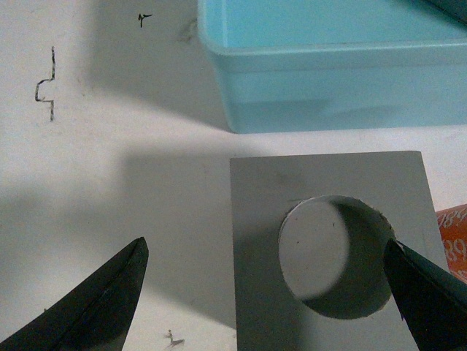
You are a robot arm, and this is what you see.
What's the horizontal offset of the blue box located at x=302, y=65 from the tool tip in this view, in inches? right 0.9
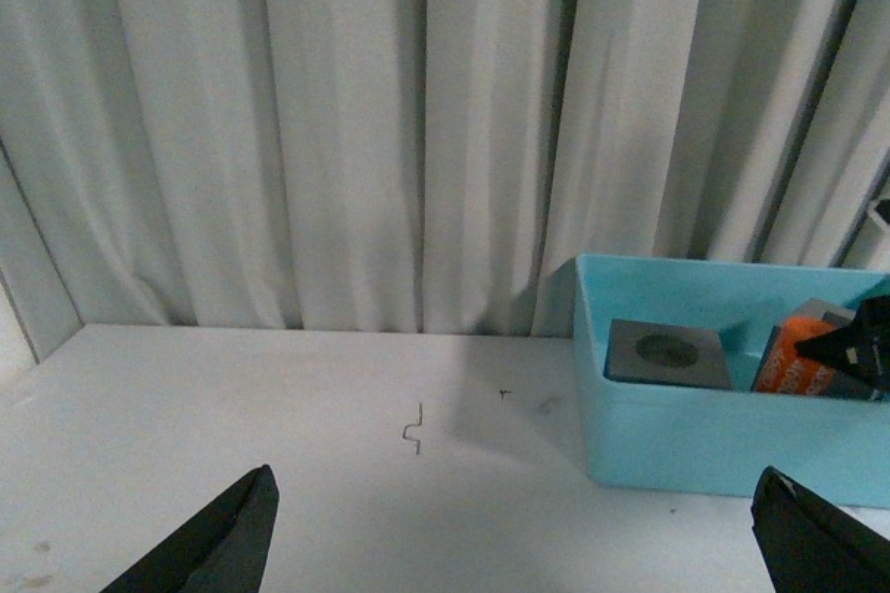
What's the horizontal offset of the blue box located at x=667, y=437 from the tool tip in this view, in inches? right 5.9
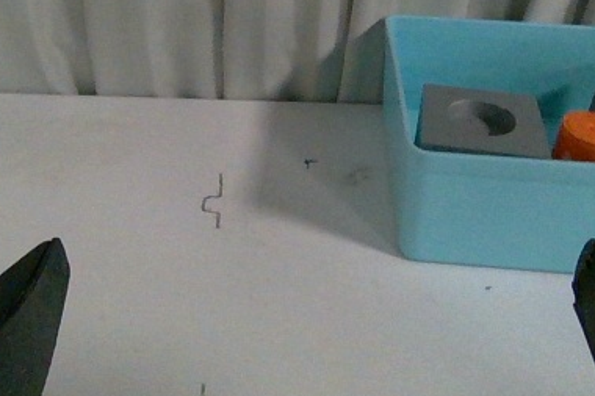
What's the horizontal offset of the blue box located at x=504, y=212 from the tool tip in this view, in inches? right 6.6
